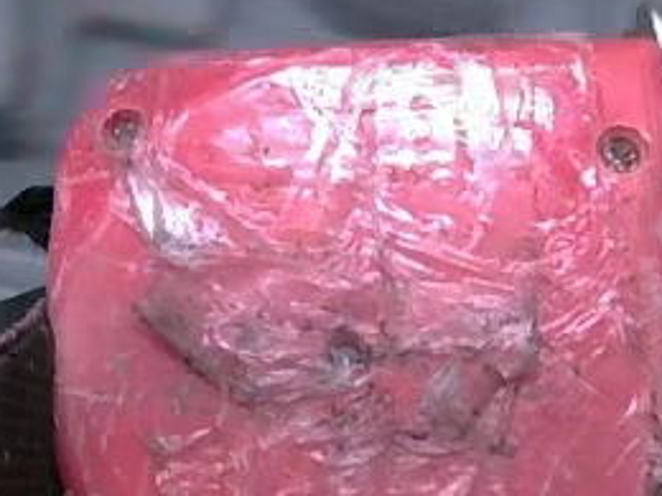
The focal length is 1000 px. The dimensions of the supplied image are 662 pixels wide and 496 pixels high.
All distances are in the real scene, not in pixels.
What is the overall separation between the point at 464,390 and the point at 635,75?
0.03 metres

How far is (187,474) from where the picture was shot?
3.24 inches

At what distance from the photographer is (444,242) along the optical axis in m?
0.09

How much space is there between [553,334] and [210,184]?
3.2 centimetres

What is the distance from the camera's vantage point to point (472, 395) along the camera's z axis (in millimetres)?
83

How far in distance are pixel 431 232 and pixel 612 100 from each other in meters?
0.02

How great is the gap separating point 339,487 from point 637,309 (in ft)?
0.10

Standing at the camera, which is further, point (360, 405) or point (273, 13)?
point (273, 13)

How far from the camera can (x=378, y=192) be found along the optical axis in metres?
0.09

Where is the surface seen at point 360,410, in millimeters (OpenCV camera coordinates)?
(2, 13, 82)

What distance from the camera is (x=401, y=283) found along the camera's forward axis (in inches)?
3.32

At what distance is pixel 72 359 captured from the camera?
0.09 metres

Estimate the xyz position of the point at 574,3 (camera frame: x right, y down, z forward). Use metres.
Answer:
(0.042, -0.042, 0.173)

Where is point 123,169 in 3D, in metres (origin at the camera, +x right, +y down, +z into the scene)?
(-0.019, -0.007, 0.088)

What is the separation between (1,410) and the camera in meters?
0.07

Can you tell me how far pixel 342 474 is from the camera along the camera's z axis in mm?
82

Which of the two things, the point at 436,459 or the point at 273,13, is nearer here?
the point at 436,459

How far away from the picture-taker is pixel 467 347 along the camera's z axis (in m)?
0.08

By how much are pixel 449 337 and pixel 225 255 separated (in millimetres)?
20
